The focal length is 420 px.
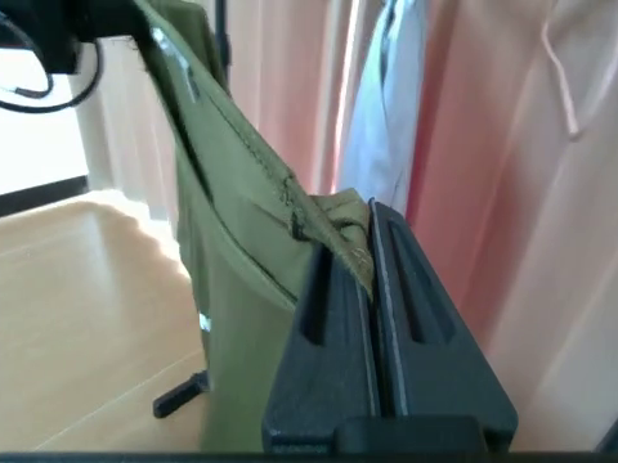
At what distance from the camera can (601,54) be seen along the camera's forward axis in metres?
0.41

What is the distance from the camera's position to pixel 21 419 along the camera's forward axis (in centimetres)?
103.0

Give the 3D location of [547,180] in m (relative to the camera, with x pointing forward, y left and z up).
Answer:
(0.490, -0.291, 0.062)

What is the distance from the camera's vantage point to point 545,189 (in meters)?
0.50

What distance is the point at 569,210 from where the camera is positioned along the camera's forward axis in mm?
487

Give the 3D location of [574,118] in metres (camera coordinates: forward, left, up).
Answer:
(0.447, -0.297, 0.126)

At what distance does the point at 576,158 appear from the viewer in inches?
18.13

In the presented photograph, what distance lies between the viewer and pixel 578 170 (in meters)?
0.46

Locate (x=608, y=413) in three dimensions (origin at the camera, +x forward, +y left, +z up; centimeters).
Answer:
(56.2, -42.5, -25.9)

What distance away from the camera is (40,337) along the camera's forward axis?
1.22m

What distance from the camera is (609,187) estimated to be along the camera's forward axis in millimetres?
449

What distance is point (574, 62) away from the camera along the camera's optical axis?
42.7 centimetres
